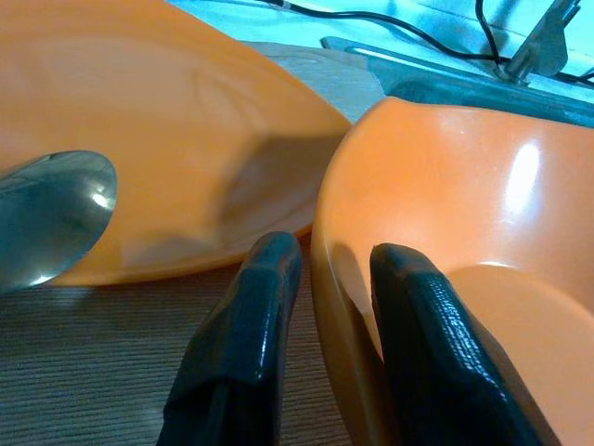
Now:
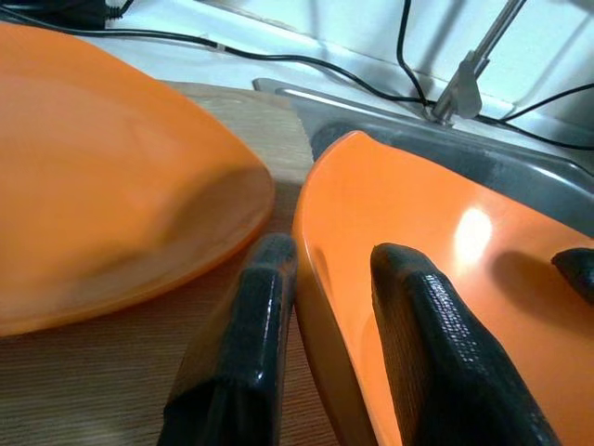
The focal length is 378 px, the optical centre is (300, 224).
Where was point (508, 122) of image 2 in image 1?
[589, 79]
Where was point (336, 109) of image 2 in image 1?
[406, 68]
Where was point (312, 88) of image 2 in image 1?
[380, 47]
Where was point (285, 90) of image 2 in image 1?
[354, 49]
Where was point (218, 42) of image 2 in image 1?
[284, 0]
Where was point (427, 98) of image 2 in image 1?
[500, 54]
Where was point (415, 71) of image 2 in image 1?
[490, 25]
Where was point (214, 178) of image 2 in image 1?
[306, 139]
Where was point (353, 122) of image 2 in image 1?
[422, 81]
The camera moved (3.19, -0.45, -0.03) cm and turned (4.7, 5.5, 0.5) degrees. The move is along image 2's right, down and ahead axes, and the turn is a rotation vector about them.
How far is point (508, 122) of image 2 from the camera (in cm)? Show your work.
Same point in image 1: (589, 79)
Lens distortion: small
Corrected for the turn = (589, 79) rotated by (-4.7, -5.5, -0.5) degrees = (528, 119)
Shift in x = 528 - 508 = 20 px
Pixels from centre = 528 - 300 = 228 px
Depth = (focal length * move right - pixels from centre * move ahead) / shift = (378 * 3.19 - 228 * (-0.03)) / 20 = (1205.82 - (-6.84)) / 20 = 1212.66 / 20 = 60.6 cm
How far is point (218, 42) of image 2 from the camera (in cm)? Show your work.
Same point in image 1: (284, 0)
Lens distortion: small
Corrected for the turn = (284, 0) rotated by (-4.7, -5.5, -0.5) degrees = (247, 39)
Shift in x = 247 - 218 = 29 px
Pixels from centre = 247 - 300 = -53 px
Depth = (focal length * move right - pixels from centre * move ahead) / shift = (378 * 3.19 - (-53) * (-0.03)) / 29 = (1205.82 - 1.59) / 29 = 1204.23 / 29 = 41.5 cm
